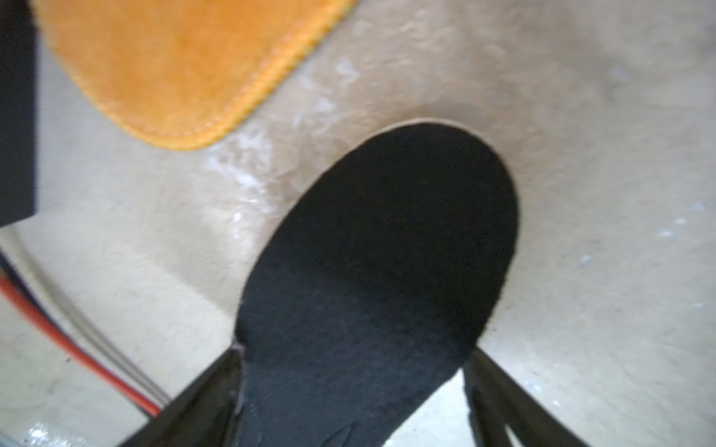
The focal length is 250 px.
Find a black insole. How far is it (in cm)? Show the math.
Location: (380, 251)
Opposite edges: (267, 246), (472, 348)
Size in the image = sqrt((472 - 267)^2 + (348 - 246)^2) = 229 px
Physical size: about 7.8 cm
Depth = focal length * physical size / size in the image = 250 * 7.8 / 229 = 8.5 cm
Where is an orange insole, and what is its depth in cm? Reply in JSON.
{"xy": [175, 70], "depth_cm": 6.5}
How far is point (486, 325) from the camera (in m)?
0.090
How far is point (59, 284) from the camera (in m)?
0.106
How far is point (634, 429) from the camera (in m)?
0.101
